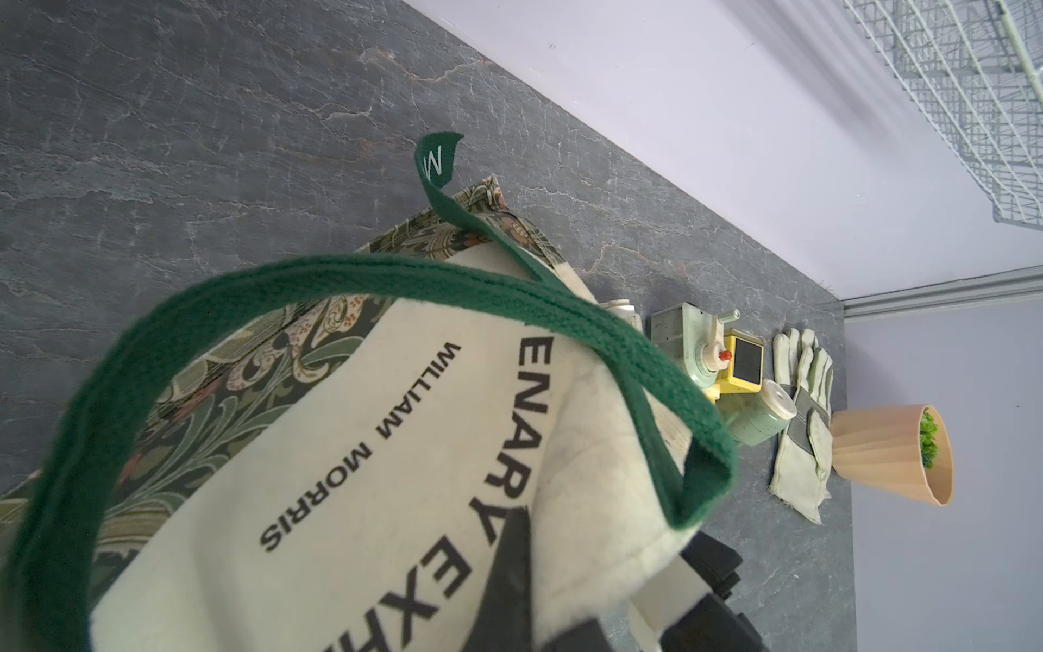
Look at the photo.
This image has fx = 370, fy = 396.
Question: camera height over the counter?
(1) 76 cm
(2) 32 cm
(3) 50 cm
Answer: 2

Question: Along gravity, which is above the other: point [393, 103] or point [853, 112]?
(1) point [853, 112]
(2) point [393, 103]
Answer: 1

